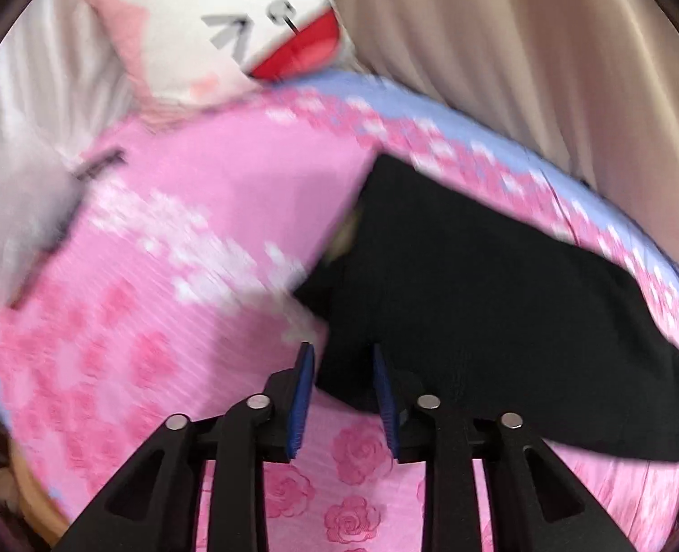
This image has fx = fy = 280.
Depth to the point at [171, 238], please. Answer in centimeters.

Depth: 19.7 cm.

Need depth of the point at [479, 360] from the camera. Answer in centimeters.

15.1 cm, roughly.

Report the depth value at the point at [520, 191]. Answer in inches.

That's 11.9 in.

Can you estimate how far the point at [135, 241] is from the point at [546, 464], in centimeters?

Close to 28.4 cm.

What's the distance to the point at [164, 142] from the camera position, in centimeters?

Its depth is about 27.4 cm.

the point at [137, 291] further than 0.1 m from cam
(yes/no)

Yes

